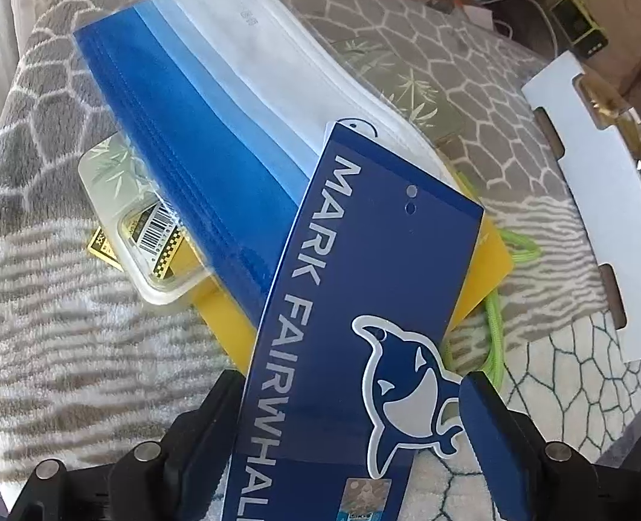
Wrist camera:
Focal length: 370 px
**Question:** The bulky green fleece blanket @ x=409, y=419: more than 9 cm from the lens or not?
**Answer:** This photo doesn't show any bulky green fleece blanket.

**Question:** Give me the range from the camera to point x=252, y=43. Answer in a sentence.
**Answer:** The camera is separated from point x=252, y=43 by 14.1 cm.

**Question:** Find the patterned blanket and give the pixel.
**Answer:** x=54, y=278

